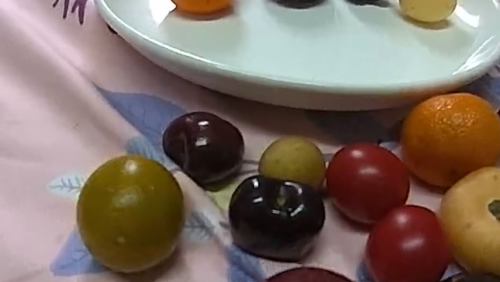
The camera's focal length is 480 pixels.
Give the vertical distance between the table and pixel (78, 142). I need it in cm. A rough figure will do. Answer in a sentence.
Its height is 0 centimeters.

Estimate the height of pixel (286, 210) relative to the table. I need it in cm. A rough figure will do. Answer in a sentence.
Its height is 2 centimeters.

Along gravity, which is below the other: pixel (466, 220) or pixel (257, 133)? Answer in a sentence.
It's pixel (257, 133).

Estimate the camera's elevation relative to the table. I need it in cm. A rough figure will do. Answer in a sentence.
It's 15 centimeters up.

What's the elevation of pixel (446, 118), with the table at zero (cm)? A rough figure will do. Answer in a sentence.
Its height is 3 centimeters.

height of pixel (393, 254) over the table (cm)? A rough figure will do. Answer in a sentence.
Its height is 2 centimeters.

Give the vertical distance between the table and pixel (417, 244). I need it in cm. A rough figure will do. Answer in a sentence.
It's 2 centimeters up.

